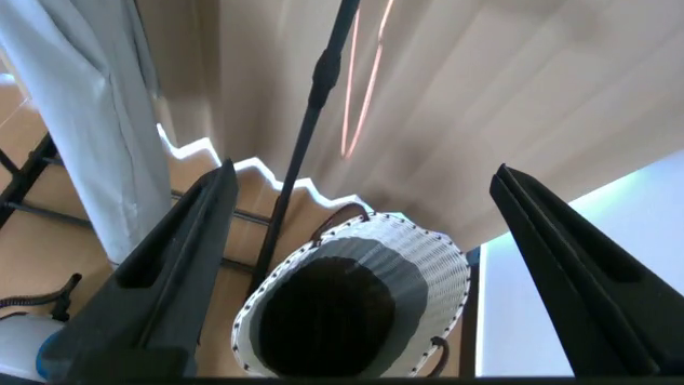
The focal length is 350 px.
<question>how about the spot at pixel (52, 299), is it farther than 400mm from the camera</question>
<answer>yes</answer>
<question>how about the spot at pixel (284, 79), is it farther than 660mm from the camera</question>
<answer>yes</answer>
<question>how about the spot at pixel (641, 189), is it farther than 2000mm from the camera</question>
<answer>no</answer>
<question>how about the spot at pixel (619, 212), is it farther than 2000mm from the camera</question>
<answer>no</answer>
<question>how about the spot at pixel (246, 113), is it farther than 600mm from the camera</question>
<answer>yes</answer>
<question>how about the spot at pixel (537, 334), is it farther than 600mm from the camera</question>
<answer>yes</answer>
